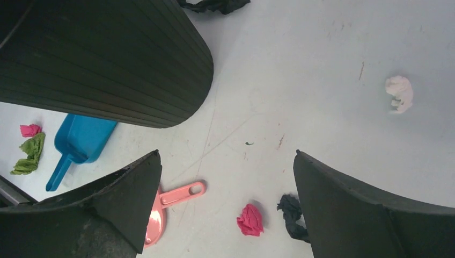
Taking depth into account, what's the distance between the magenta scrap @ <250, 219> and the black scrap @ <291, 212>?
5.4 cm
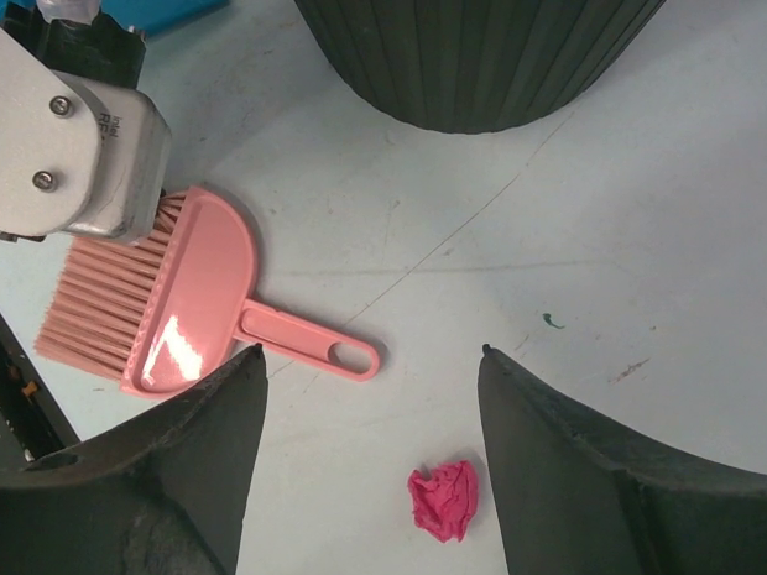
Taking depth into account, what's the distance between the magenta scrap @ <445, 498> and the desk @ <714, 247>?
18.8 cm
